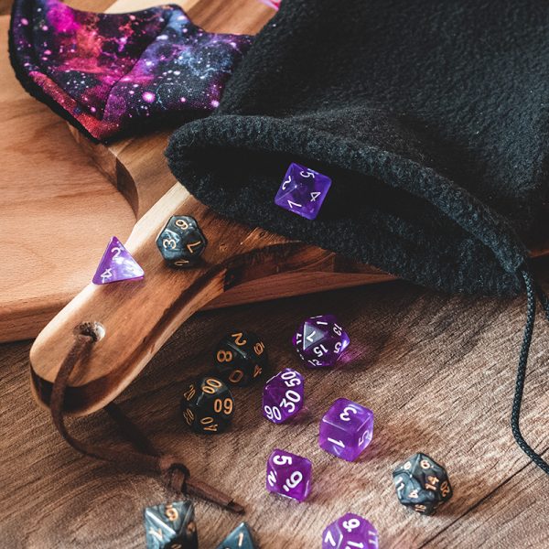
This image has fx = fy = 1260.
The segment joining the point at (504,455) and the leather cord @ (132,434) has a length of 5.3 inches.
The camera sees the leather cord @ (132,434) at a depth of 17.7 inches.
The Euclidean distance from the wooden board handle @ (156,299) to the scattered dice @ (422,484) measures 4.4 inches.
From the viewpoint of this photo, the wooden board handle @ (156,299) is 17.5 inches away.
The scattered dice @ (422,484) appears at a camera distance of 17.0 inches.
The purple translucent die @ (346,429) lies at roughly 17.5 inches from the camera.
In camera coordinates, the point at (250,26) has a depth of 22.7 inches.
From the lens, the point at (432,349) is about 19.0 inches away.
